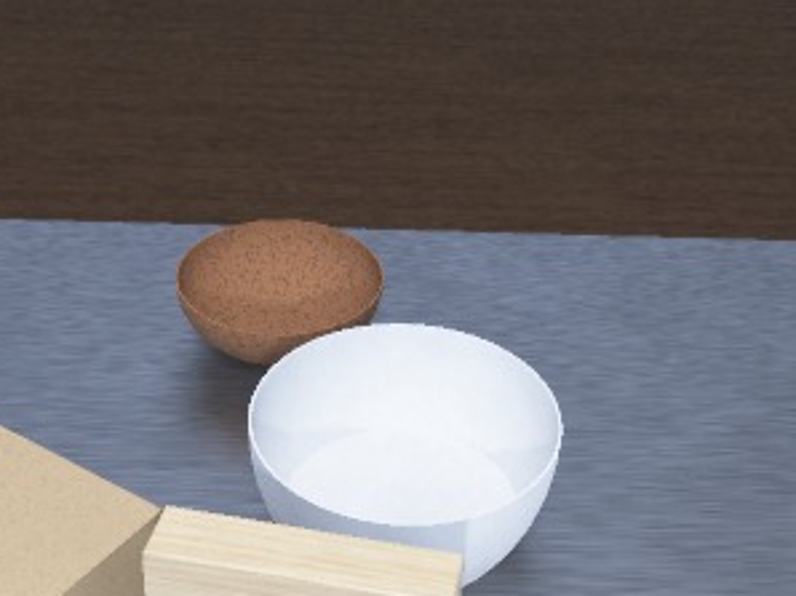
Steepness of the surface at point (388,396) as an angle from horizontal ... 70 degrees
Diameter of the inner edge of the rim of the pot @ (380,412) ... 13.1 centimeters
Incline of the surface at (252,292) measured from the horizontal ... 37 degrees
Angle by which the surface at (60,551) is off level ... 0 degrees
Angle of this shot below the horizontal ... 35 degrees
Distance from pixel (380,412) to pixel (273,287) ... 12.4 centimeters
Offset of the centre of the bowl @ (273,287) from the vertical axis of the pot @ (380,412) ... 14.5 centimeters
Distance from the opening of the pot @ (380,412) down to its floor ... 5.2 centimeters
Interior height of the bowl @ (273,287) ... 3.7 centimeters
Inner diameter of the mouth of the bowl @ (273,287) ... 10.1 centimeters
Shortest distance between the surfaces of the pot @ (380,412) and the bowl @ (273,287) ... 2.8 centimeters
